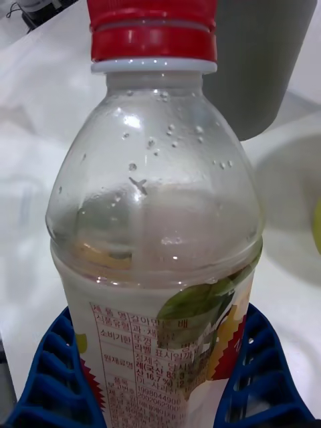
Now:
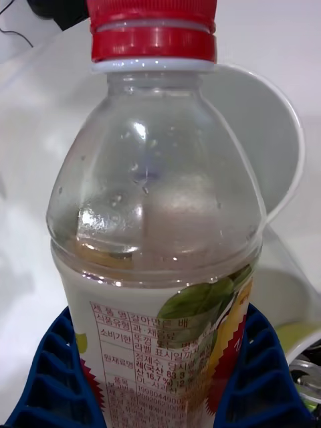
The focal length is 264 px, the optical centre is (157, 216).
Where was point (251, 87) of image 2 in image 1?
out of view
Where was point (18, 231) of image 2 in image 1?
[50, 156]
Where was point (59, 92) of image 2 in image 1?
[79, 45]
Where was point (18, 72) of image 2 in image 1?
[39, 39]
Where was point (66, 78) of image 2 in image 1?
[84, 33]
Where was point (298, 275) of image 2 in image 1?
out of view
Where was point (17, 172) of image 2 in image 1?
[45, 111]
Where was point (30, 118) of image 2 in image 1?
[53, 69]
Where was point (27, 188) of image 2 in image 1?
[56, 121]
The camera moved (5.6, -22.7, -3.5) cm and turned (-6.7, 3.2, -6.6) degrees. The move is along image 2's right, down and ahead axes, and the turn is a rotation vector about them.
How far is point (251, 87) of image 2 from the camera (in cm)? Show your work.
Same point in image 1: out of view, so can't triangulate
Depth ~ 27.2 cm
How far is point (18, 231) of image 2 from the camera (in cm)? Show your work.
Same point in image 1: (50, 156)
Lens distortion: small
With the camera's turn undone = (50, 156) rotated by (6.7, -3.2, 6.6) degrees = (38, 107)
Disparity in y = 107 - 231 = -124 px
Pixels from centre = 107 - 216 = -109 px
Depth = (focal length * move down - pixels from centre * move ahead) / disparity = (264 * (-22.7) - (-109) * (-3.5)) / (-124) = (-5992.8 - 381.5) / (-124) = -6374.3 / (-124) = 51.4 cm
